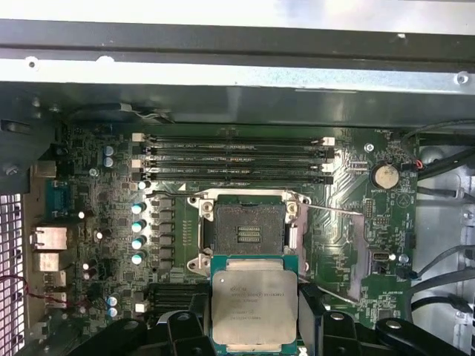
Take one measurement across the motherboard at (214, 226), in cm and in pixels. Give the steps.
Physical size ≈ 28.4 cm
Endpoints: (71, 229), (413, 224)
Size in the image = √((413 - 71)² + (229 - 224)²) = 342 px
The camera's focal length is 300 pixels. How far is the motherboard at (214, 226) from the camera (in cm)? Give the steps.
Depth = focal length · physical size / size in the image = 300 · 28.4 / 342 = 24.9 cm
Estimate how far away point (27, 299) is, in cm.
21.3
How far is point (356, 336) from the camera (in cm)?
9.9
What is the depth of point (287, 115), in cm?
21.2
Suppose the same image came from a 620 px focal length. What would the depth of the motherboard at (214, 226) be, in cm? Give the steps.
Depth = focal length · physical size / size in the image = 620 · 28.4 / 342 = 51.5 cm
